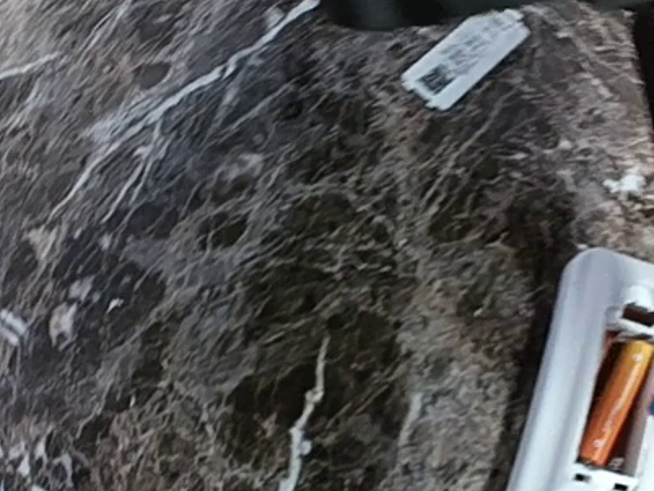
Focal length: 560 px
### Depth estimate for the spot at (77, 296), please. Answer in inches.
Somewhere near 7.7 in.

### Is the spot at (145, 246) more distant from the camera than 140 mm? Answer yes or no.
Yes.

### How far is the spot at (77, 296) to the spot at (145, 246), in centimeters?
approx 3.3 cm

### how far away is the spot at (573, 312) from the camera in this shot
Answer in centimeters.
16.3 cm, roughly.

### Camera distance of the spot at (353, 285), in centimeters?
Maybe 19.0 cm.

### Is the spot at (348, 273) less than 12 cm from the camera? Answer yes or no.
No.

